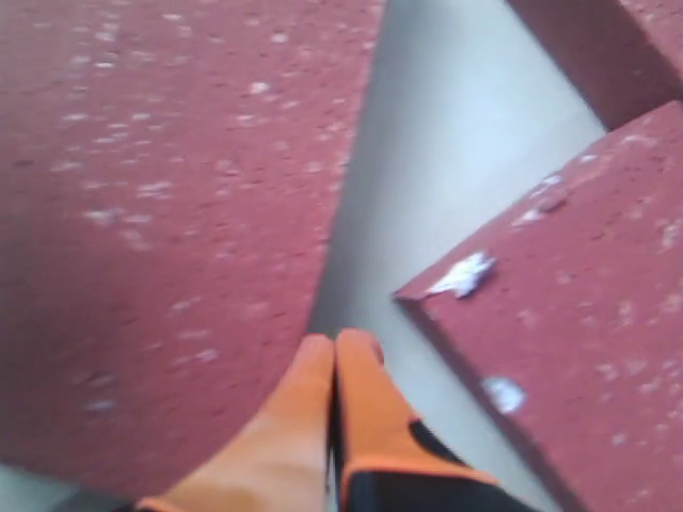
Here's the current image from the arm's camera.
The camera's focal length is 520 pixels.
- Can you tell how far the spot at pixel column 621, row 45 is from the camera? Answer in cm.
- I'd say 18.9 centimetres.
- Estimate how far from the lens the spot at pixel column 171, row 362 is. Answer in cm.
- 15.6 centimetres or so.
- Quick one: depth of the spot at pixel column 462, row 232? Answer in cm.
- Roughly 21.9 centimetres.
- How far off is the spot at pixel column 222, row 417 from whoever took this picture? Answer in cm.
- Close to 15.6 centimetres.
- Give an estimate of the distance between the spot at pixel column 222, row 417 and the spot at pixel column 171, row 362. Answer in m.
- Around 0.022 metres, point to point.
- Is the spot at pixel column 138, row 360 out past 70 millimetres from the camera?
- yes
